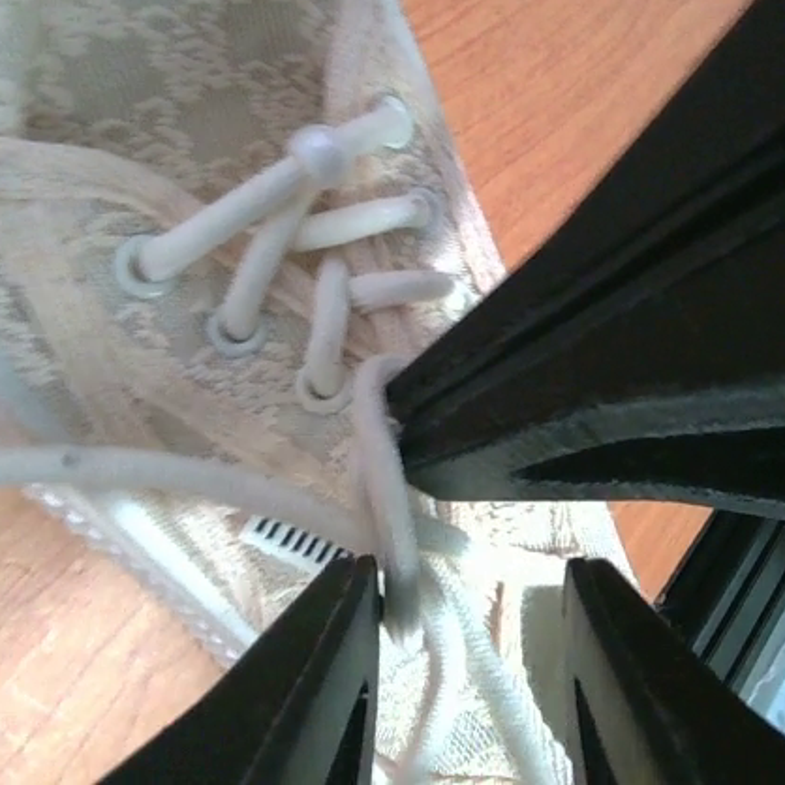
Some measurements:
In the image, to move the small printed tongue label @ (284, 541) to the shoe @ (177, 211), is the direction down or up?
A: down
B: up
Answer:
B
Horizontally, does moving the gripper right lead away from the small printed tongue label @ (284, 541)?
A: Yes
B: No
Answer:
A
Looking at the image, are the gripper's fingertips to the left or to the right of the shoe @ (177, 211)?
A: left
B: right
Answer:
B
